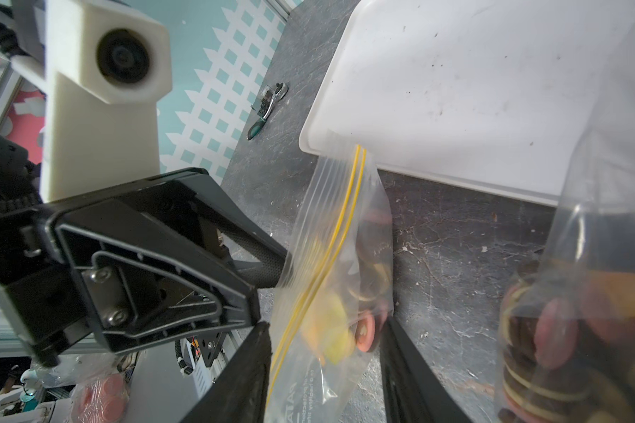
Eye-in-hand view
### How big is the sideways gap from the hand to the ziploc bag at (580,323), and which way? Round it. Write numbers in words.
right: four inches

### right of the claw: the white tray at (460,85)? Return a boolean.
true

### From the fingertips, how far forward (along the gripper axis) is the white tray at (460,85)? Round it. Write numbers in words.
eight inches

